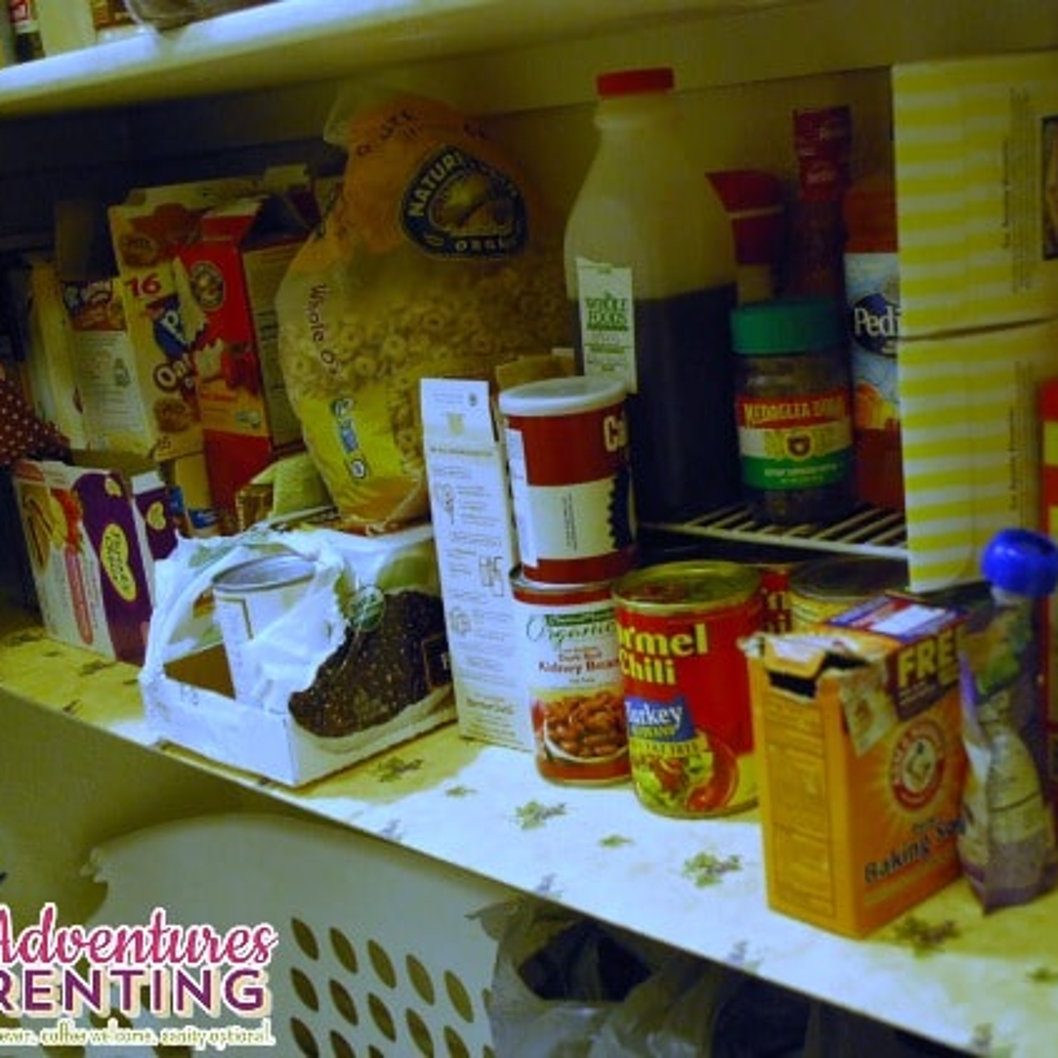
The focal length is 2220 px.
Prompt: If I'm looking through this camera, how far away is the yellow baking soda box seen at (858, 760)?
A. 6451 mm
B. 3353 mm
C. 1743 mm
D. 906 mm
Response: D

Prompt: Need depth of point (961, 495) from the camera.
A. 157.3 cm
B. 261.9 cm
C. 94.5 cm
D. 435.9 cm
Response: C

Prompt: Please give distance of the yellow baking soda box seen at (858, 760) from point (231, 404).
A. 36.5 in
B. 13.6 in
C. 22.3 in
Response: C

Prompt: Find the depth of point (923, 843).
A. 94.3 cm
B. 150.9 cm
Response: A

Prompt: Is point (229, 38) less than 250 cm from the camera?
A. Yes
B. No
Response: A

